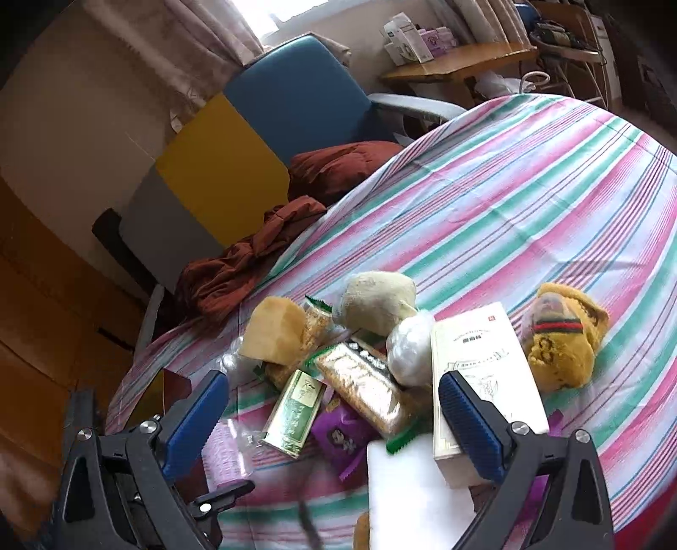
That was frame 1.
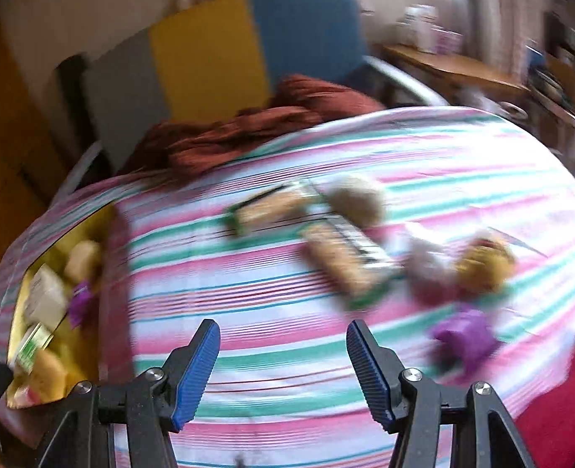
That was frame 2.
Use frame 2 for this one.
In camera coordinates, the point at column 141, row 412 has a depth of 4.9 centimetres.
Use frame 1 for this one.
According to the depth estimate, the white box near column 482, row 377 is 10.5 centimetres from the camera.
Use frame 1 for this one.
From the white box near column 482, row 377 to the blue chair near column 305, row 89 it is 90.9 centimetres.
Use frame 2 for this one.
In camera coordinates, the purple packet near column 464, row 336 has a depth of 15.7 centimetres.
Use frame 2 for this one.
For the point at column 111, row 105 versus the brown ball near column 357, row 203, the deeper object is the point at column 111, row 105.
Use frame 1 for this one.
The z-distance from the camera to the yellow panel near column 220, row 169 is 76.2 centimetres.
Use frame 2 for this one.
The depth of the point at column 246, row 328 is 22.5 centimetres.
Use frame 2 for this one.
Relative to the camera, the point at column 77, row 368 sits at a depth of 21.2 centimetres.
